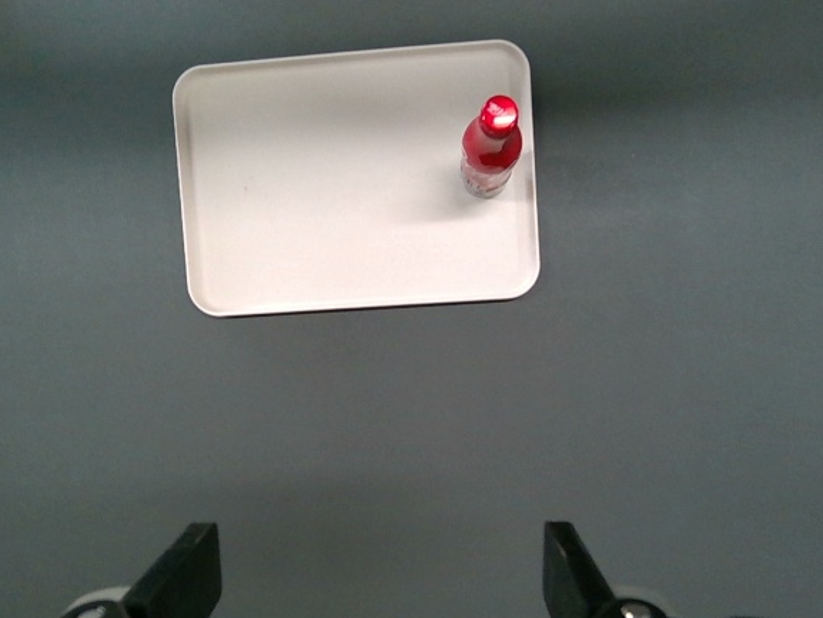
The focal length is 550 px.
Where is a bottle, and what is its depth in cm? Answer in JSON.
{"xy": [491, 143], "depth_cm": 42.3}
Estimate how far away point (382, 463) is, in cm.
59.6
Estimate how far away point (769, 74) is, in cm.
55.2
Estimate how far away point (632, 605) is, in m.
0.10
